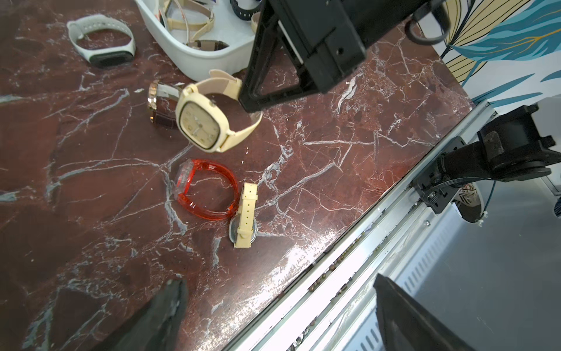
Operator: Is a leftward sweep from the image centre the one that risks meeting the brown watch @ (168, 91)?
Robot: Yes
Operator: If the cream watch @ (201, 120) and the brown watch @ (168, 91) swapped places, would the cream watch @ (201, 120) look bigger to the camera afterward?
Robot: No
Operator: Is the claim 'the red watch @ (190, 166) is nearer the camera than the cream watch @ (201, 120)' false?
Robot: Yes
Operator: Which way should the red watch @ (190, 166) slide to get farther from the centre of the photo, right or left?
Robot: Left
